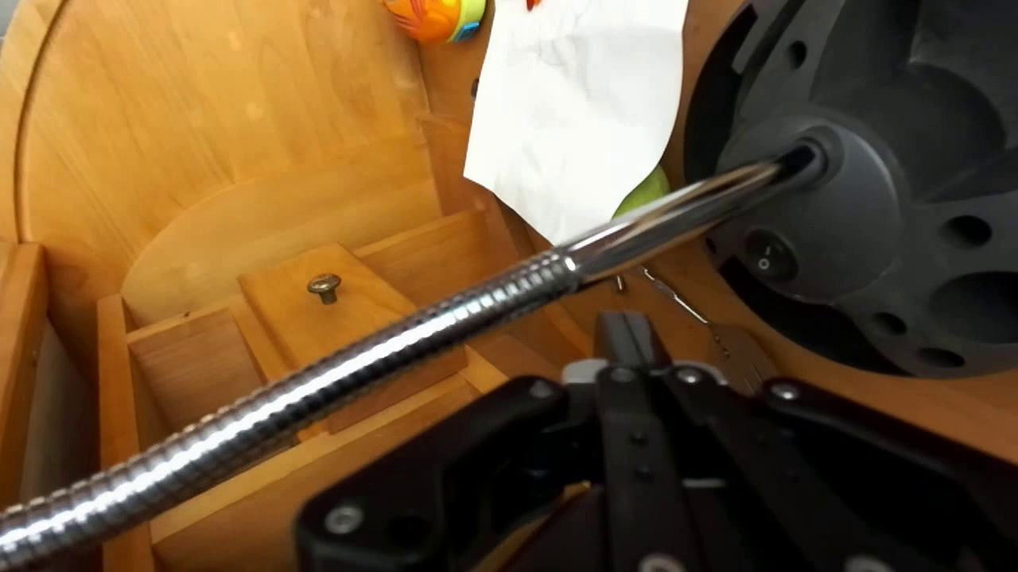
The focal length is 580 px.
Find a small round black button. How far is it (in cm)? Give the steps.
Position in the image: (768, 251)
Opposite edges: (747, 262), (790, 250)
Size in the image = sqrt((790 - 747)^2 + (262 - 250)^2) = 45 px
True size: about 1.7 cm
Distance from the camera = focal length * true size / size in the image = 580 * 1.7 / 45 = 21.9 cm
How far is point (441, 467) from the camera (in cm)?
9.6
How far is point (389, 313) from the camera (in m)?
0.363
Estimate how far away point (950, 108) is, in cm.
19.2
